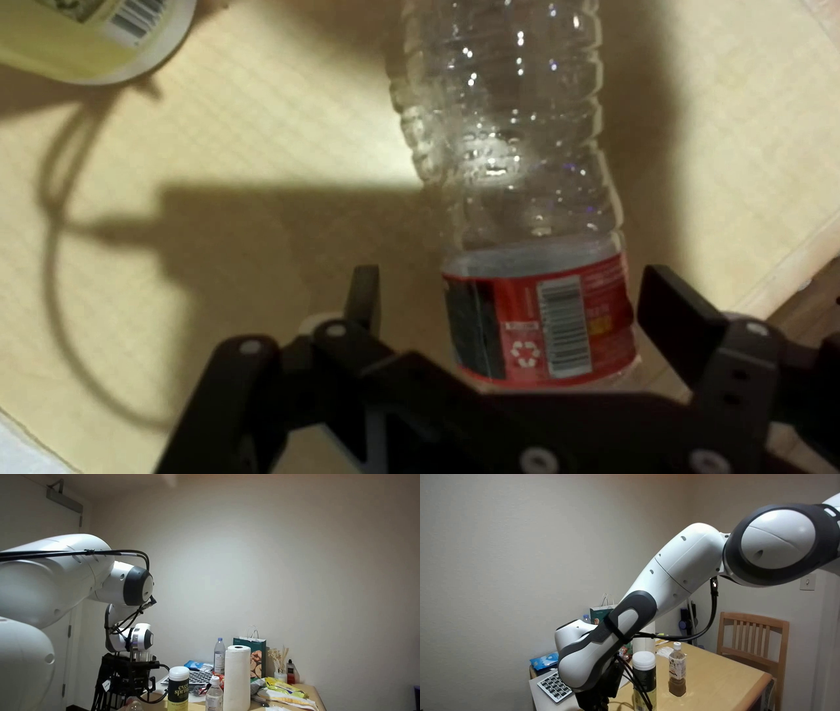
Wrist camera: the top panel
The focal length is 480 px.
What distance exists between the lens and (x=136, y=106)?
0.200 meters

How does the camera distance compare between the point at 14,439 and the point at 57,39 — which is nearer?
the point at 57,39

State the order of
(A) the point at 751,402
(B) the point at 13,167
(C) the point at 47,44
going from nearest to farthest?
(A) the point at 751,402
(C) the point at 47,44
(B) the point at 13,167

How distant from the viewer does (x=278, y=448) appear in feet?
0.360

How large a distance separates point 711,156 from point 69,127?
0.275 meters

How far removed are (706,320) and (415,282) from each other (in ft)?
0.385

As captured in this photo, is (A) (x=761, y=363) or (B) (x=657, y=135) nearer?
(A) (x=761, y=363)

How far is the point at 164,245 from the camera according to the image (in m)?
0.208

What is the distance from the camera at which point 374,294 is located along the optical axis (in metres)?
0.135

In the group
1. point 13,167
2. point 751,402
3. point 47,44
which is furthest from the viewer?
point 13,167

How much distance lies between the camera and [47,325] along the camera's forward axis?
0.209 metres

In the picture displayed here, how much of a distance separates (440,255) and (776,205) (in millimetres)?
153

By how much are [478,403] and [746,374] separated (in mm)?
53

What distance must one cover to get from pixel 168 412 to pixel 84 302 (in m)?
0.061

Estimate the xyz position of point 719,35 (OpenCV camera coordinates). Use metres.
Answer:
(0.127, -0.086, 0.206)

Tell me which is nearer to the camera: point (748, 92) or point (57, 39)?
point (57, 39)

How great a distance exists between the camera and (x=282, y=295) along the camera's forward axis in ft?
0.699

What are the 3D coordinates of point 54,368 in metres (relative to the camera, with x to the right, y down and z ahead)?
(-0.162, 0.057, 0.212)

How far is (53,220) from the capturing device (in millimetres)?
204

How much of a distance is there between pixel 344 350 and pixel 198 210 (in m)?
0.132

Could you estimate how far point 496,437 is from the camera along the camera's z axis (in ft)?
0.242

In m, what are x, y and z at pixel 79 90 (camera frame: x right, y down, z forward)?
(-0.141, -0.061, 0.198)

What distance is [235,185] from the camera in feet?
0.676
